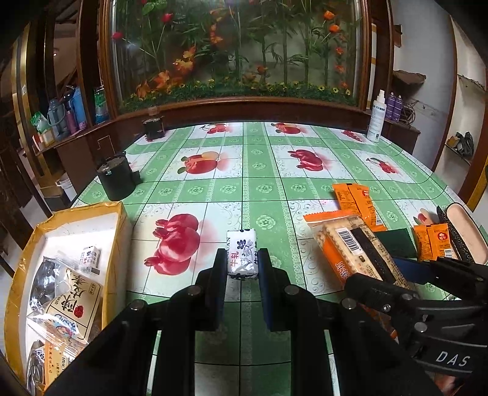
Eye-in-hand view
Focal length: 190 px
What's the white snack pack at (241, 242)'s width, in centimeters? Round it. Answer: 2 centimeters
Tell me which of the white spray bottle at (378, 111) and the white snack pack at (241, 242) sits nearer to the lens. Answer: the white snack pack
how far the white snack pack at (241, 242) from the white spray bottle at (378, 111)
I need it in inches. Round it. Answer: 23 inches
